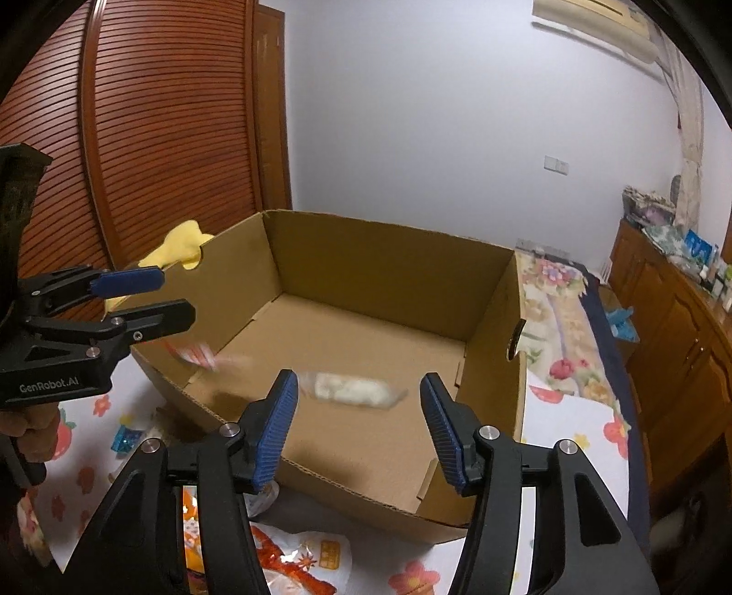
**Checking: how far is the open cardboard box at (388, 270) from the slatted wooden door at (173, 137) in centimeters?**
88.9 centimeters

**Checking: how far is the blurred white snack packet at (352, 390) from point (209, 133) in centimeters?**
102.9 centimeters

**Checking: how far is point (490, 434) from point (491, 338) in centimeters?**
16.0 centimeters

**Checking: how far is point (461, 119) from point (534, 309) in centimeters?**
131.9 centimeters

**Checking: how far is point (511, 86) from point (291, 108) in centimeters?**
160.1 centimeters

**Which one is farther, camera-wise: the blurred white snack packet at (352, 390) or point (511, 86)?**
point (511, 86)

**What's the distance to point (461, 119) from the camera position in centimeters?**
141.1 centimeters

